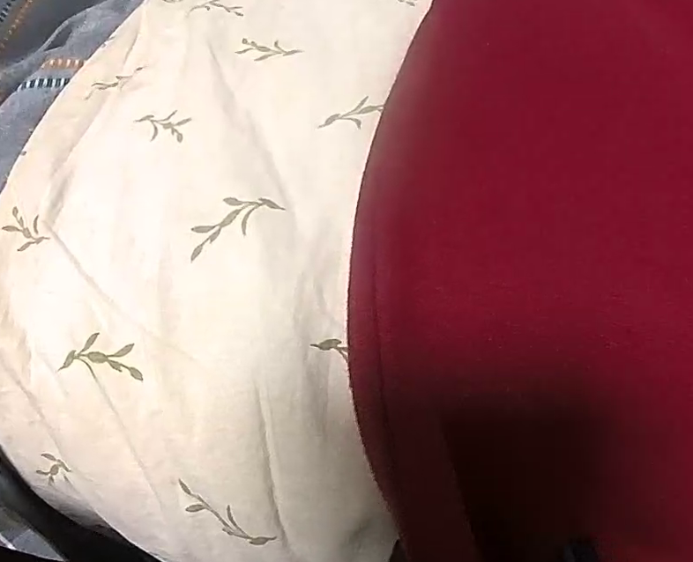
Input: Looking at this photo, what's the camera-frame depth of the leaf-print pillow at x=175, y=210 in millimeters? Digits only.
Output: 194
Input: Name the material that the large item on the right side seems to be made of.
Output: Soft woven or knitted fabric
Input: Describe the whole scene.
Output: A close-up view shows a cream fabric item printed with small green leafy sprigs, partly covered on the right by a large deep red piece of cloth. Some grey-blue material with coloured stitch-like marks shows in the upper left corner. Dark shapes appear along the bottom edge, and a shadow falls across the lower part of the red cloth.
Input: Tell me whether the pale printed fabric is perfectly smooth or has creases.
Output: The pale printed fabric has some creases in it.
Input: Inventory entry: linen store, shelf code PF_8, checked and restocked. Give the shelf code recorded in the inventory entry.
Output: PF_8
